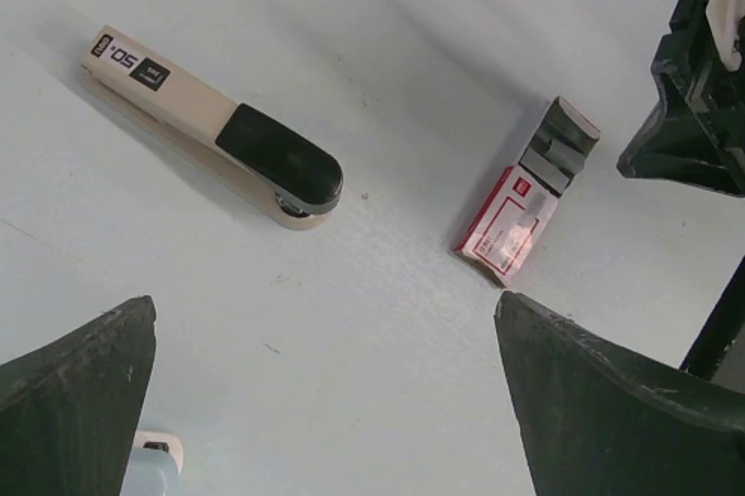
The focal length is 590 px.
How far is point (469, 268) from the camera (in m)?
0.366
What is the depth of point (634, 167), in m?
0.349
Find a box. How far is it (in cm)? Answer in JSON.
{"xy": [505, 230], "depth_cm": 36.3}
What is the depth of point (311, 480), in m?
0.334
